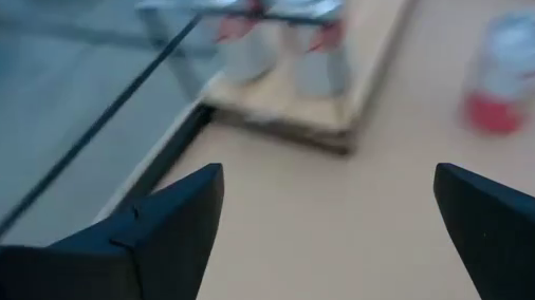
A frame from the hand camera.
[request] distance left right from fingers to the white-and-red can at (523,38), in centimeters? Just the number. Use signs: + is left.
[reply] -18.2
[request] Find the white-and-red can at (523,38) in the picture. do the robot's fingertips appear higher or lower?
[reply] lower
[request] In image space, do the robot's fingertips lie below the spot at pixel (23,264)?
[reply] no
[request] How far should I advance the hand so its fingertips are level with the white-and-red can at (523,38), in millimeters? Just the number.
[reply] 200
